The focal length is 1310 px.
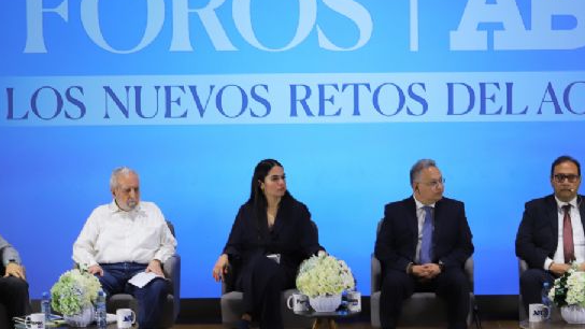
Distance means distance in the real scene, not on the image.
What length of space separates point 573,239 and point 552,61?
1.28 m

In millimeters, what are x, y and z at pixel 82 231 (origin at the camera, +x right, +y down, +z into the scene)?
(-1165, 372, 7340)

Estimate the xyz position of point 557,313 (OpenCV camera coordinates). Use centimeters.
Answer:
(134, 75, 661)

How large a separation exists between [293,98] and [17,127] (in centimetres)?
168

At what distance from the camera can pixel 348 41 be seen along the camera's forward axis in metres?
7.94

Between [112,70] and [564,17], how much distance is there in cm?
275

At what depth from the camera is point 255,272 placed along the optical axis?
6929mm

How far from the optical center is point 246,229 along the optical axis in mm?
7259

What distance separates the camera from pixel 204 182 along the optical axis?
8049 millimetres

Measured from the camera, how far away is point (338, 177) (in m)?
8.01

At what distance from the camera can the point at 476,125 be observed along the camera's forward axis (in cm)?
795

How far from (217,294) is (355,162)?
1.17m

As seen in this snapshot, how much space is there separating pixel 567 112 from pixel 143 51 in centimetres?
259

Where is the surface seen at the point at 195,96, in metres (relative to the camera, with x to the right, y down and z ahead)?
(-0.59, -0.41, 7.99)

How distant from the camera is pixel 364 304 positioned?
26.5ft

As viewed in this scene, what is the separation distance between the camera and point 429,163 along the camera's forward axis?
7203mm

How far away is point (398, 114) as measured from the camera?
7.95m

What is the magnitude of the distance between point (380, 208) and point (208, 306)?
1217 millimetres
